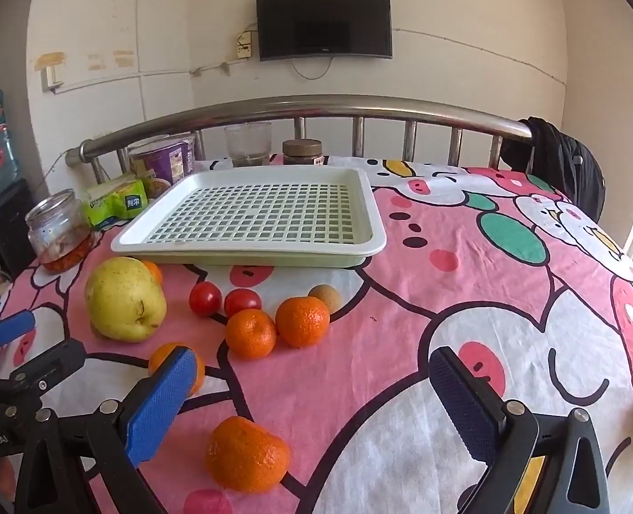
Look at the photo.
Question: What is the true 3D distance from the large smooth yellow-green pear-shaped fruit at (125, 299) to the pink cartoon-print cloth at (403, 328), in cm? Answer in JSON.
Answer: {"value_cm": 21.6}

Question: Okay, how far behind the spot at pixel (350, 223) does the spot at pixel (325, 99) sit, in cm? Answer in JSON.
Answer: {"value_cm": 24.9}

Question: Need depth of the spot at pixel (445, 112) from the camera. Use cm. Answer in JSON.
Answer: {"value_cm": 56.5}

